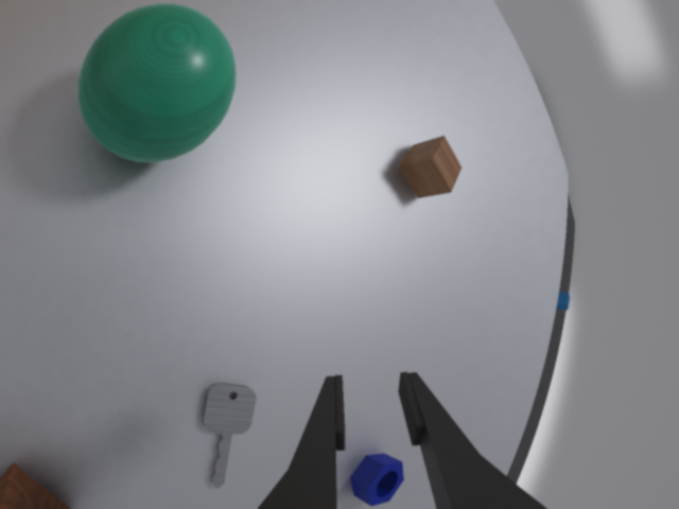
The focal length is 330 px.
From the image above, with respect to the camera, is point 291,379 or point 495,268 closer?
point 291,379

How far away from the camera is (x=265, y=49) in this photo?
14.9cm

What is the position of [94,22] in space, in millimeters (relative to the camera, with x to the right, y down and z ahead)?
(-109, -103, 90)

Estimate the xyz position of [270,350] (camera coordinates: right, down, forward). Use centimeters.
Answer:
(-3.3, 4.5, 14.7)

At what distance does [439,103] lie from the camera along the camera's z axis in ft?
0.841

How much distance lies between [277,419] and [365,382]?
6.1cm

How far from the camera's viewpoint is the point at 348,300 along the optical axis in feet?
0.589

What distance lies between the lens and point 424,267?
0.744 feet

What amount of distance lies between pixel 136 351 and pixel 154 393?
0.77 inches

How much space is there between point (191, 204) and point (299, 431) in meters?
0.125

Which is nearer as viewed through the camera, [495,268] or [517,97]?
[495,268]

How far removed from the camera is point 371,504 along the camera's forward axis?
0.538 feet

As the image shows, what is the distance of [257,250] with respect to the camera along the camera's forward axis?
0.145 metres

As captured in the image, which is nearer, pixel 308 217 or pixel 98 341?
pixel 98 341

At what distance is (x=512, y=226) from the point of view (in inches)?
13.80

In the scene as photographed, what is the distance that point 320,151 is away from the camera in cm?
17.1

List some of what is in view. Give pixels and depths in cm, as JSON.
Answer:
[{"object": "block", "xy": [431, 168], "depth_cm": 19.6}, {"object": "key", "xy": [226, 420], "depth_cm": 12.7}, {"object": "nut", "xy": [371, 475], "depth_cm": 16.9}, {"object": "ball", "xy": [157, 83], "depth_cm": 6.9}]

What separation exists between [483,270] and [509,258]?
0.251 feet
